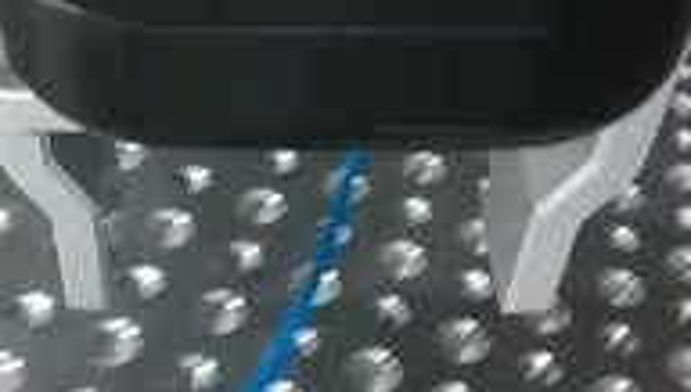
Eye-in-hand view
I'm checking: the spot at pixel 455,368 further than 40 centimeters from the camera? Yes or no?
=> no
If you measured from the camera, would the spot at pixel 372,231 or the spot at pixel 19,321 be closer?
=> spot at pixel 19,321
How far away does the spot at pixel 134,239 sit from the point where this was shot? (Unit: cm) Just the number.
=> 18.9
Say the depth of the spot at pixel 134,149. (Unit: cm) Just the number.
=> 20.3
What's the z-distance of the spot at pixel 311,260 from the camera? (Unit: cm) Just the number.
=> 19.9
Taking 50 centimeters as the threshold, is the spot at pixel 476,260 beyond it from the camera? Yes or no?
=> no
